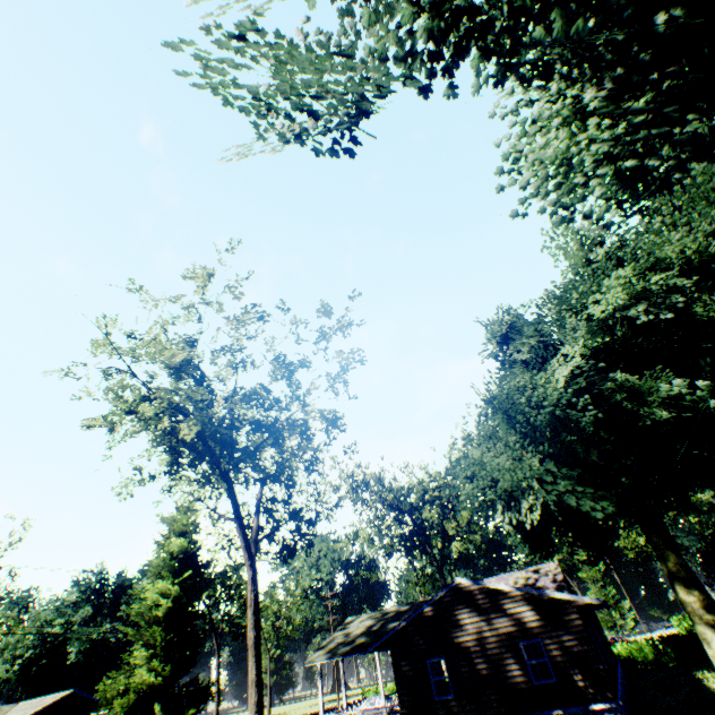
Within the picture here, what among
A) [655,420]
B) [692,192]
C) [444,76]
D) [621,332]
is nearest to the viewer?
[444,76]

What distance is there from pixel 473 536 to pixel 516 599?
25.6 meters

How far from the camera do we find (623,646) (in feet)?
107

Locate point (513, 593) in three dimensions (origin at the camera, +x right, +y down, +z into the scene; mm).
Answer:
(8096, 12322, 18802)

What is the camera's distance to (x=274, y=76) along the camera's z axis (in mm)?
6796

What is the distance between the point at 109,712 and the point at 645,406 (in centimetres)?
3455

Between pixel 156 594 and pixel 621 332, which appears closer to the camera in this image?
pixel 621 332

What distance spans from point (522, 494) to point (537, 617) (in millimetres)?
8540

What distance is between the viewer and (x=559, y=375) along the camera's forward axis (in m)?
21.1

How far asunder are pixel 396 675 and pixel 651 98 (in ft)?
85.4

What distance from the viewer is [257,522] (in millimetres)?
20379

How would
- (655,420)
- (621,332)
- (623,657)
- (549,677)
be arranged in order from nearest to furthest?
(655,420) < (621,332) < (549,677) < (623,657)

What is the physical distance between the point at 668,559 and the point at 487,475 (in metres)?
11.6

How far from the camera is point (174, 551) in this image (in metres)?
26.8

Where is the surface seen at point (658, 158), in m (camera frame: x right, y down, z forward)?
(5.63, -3.70, 6.77)

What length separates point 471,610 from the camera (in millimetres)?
19348

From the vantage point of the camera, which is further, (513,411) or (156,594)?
(156,594)

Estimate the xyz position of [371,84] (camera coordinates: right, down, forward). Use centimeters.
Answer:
(26, -517, 689)

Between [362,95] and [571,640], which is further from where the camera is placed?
[571,640]

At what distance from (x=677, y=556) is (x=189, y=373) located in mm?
31511

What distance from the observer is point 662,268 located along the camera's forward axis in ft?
77.4

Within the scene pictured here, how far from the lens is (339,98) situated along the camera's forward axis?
820 centimetres

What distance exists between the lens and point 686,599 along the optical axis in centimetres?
2162
